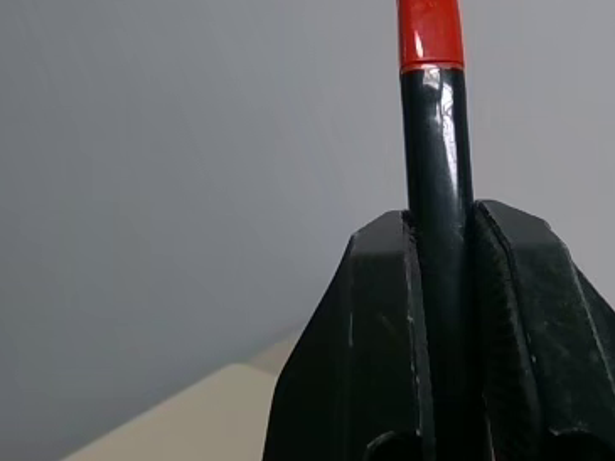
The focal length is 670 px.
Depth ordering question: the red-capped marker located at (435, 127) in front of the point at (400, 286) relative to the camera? No
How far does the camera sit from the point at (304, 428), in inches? 2.5 inches
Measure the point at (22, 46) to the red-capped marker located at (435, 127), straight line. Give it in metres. 0.863 metres
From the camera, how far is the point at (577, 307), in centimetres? 6.5 centimetres
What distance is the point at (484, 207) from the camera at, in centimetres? 8.8 centimetres
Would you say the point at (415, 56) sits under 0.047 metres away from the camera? No
